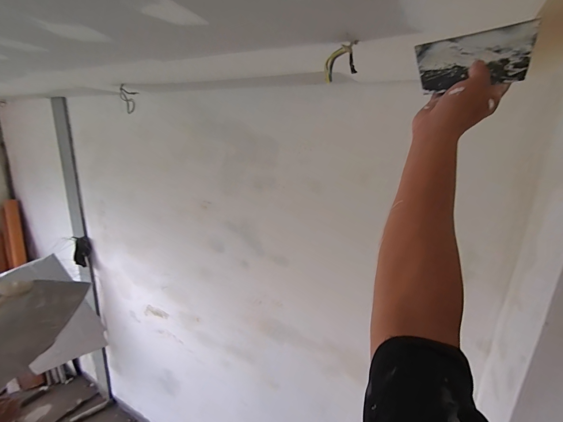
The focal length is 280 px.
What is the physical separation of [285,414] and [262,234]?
151.1 centimetres

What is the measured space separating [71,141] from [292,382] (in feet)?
8.672

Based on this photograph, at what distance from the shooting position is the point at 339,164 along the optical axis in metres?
1.418

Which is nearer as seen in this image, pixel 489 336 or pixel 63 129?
pixel 489 336

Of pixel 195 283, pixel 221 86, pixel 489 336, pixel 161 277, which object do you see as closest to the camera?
pixel 489 336

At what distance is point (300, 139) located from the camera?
139.5 centimetres

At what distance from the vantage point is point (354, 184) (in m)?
1.428

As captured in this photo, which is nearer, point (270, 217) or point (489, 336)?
point (489, 336)

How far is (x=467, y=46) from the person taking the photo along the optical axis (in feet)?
1.340

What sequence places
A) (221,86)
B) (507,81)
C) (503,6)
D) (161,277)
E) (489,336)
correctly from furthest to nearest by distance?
1. (161,277)
2. (221,86)
3. (489,336)
4. (503,6)
5. (507,81)

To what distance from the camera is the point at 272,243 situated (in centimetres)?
161.5

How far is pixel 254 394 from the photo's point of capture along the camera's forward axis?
217.8cm

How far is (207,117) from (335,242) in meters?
0.986

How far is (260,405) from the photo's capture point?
2.189 metres

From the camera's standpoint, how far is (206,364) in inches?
87.81

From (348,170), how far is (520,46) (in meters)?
1.044

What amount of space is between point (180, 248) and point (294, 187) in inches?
42.62

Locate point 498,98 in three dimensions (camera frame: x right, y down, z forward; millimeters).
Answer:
(277, -145, 356)

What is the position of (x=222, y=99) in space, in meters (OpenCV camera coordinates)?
(-0.303, -0.575, 1.433)

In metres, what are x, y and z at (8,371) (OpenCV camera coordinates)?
(-0.224, 0.132, 0.229)

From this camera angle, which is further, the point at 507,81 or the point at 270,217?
the point at 270,217

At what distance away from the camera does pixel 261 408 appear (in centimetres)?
219.0

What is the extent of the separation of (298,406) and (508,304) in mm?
1679
